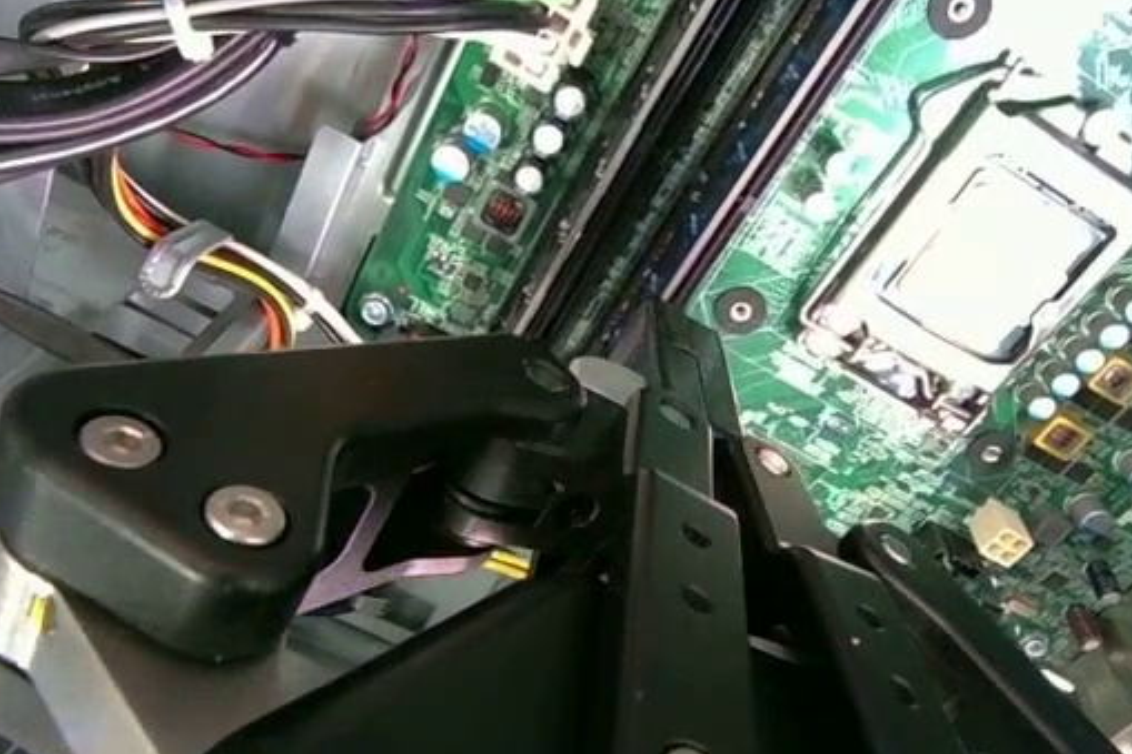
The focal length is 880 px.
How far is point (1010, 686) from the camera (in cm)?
10.0
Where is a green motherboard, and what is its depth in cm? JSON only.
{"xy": [523, 121], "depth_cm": 17.8}
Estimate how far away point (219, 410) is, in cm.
8.1
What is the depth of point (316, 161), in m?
0.196
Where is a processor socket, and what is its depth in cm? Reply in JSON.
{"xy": [997, 221], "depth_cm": 18.4}
